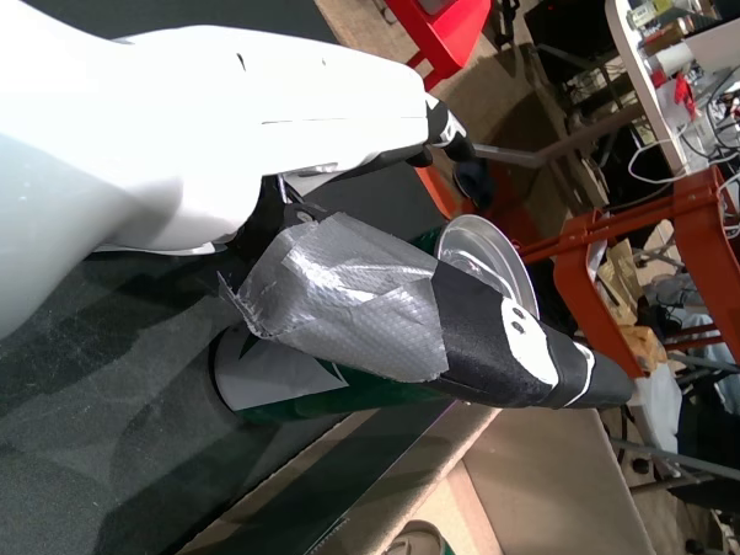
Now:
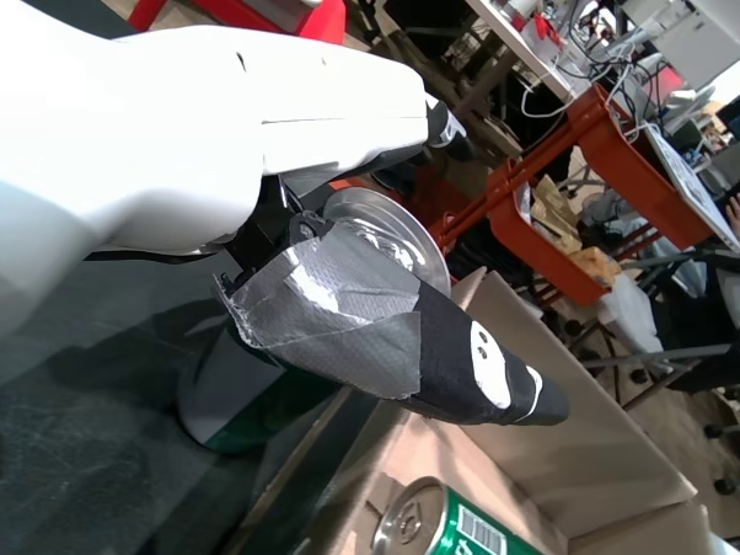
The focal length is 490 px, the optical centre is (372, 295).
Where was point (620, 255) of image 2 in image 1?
[671, 344]
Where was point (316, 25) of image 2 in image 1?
[452, 18]
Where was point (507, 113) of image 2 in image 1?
[607, 162]
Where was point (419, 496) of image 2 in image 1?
[412, 538]
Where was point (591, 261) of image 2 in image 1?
[640, 340]
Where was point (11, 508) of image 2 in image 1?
[34, 413]
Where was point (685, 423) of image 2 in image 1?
[669, 529]
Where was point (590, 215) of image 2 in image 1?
[655, 294]
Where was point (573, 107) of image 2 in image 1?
[682, 182]
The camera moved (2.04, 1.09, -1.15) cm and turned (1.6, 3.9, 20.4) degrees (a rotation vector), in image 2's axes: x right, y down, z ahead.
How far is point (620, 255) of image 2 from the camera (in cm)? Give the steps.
Match in image 1: (671, 344)
Lens distortion: small
With the camera's turn undone = (671, 344) rotated by (-1.6, -3.9, -20.4) degrees = (628, 258)
Shift in x = 628 - 620 = 8 px, too small to triangulate
Depth by eye: about 140.2 cm
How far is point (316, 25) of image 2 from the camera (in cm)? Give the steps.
Match in image 1: (452, 18)
Lens distortion: small
With the camera's turn undone = (452, 18) rotated by (-1.6, -3.9, -20.4) degrees = (321, 32)
Shift in y = 32 - 25 = 7 px, too small to triangulate
Depth by eye: about 118.8 cm
